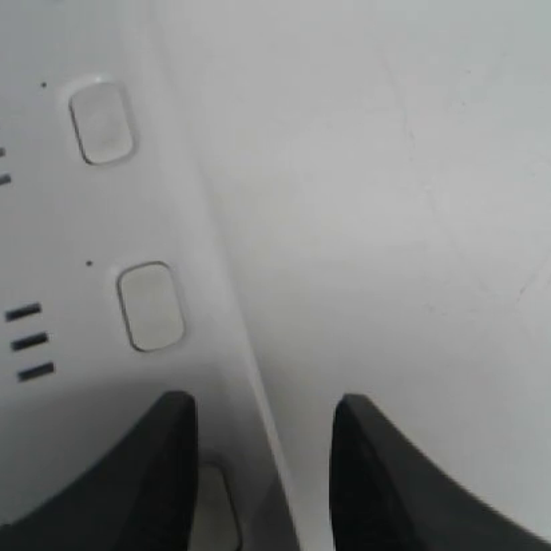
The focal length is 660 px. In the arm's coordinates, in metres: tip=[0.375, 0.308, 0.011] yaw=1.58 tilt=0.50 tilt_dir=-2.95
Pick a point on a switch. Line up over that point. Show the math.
Switch: at (217, 515)
Spot straight below the gripper: (265, 475)
Error right in the image ≈ -0.009 m
Error up in the image ≈ -0.007 m
Image right, in the arm's axes = (cos(yaw), sin(yaw)) = (cos(1.58), sin(1.58)) = (-0.009, 1.000)
Image up, in the arm's axes = (-sin(yaw), cos(yaw)) = (-1.000, -0.009)
Move = error right × image right + error up × image up = -0.009 × (-0.009, 1.000) + (-0.007) × (-1.000, -0.009) = (0.007, -0.009) m
Target = tip + move = (0.375, 0.308) + (0.007, -0.009) = (0.382, 0.299) m
Length of the move = √(0.007² + (-0.009)²) = 0.011 m
Lined up before moving (within 0.02 m)? 0.011 < 0.02, so yes
